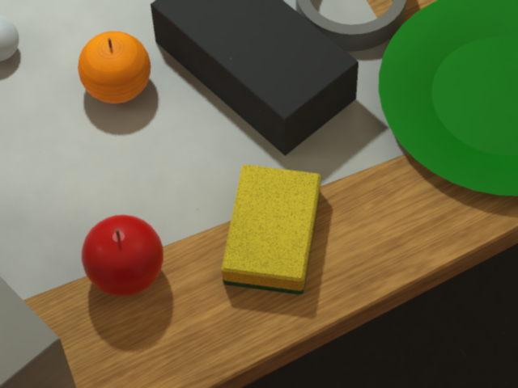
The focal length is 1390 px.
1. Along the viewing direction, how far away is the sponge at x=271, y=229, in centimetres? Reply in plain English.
109.0 centimetres, roughly.
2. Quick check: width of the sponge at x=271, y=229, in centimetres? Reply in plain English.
Looks like 6.5 centimetres.
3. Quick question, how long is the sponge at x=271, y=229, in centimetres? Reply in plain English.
Looks like 10.0 centimetres.
